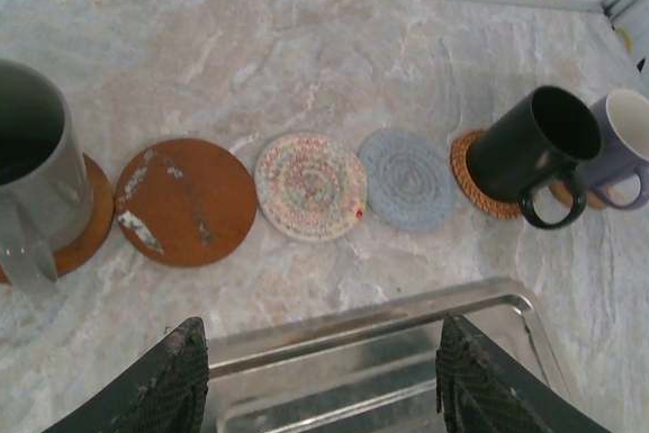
[request] How far laterally do the gripper fingers have to travel to be aligned with the brown coaster at (187,201)?
[reply] That's 11 centimetres to the left.
[request] How far does the arm still need to advance before the fingertips are even with the grey cup?
[reply] Around 21 centimetres forward.
[request] Is the gripper going to be short of the blue-grey coaster at (406,178) even after moving 10 centimetres in the direction it points?
[reply] yes
[request] State the lateral offset of the blue-grey coaster at (406,178) with respect to the gripper tips.
[reply] 8 centimetres to the right, approximately.
[request] The grey cup sideways from the fingers: how far?
[reply] About 22 centimetres to the left, I think.
[request] how far till the fingertips are even with the woven coaster at (311,185)
[reply] Approx. 28 centimetres.
[request] With 12 centimetres more along my pointing direction, would I still be short of the brown coaster at (187,201)?
[reply] yes
